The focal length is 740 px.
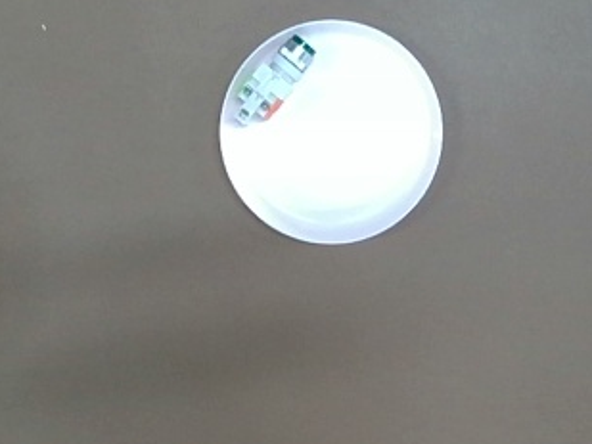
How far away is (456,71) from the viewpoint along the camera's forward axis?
2.020ft

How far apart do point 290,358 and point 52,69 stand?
32.3 cm

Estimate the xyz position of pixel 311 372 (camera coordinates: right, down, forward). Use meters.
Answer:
(0.014, 0.134, 0.660)

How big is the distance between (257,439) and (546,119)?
379mm

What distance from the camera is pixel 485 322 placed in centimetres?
64.2

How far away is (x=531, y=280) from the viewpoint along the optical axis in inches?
24.96

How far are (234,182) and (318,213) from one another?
0.250 ft

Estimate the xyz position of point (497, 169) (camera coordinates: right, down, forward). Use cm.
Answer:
(17.1, -4.5, 62.4)

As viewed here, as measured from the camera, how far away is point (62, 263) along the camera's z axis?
0.66 metres

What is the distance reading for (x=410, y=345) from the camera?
2.132ft

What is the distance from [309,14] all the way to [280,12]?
0.02m

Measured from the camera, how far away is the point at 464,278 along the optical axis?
0.64 metres

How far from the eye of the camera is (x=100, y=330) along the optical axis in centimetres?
66.9

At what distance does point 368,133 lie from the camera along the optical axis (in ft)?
2.05

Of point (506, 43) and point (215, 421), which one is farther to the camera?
point (215, 421)

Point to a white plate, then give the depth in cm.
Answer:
(355, 159), 62.9 cm

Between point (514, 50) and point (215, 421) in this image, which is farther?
point (215, 421)

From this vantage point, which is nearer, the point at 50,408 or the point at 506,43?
the point at 506,43
